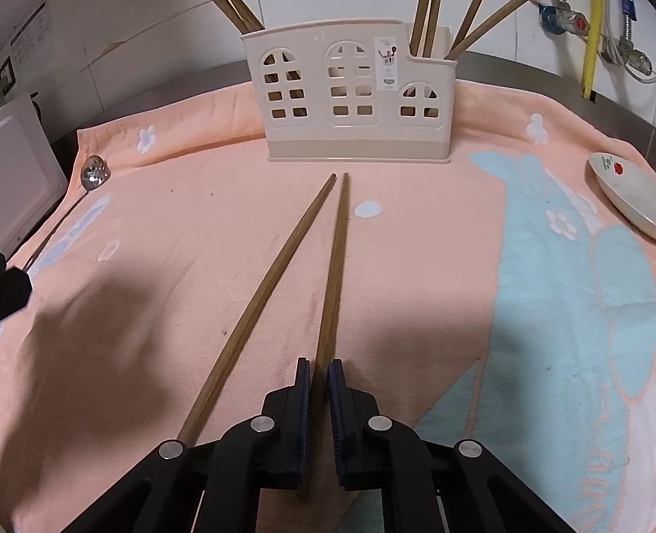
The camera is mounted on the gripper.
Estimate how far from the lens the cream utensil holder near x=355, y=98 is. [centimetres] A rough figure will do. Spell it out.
twenty-three centimetres
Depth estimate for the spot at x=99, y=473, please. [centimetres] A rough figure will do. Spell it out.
nine centimetres
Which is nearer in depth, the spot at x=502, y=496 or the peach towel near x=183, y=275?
the spot at x=502, y=496
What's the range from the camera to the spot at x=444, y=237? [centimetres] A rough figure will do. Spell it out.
nineteen centimetres
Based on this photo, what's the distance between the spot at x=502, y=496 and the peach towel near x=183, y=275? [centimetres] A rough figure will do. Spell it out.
twenty centimetres
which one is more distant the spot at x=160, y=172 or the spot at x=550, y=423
the spot at x=160, y=172
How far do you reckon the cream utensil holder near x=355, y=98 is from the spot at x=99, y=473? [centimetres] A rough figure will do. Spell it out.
thirty-two centimetres
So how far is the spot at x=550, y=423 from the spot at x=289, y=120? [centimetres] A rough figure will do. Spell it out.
thirty centimetres
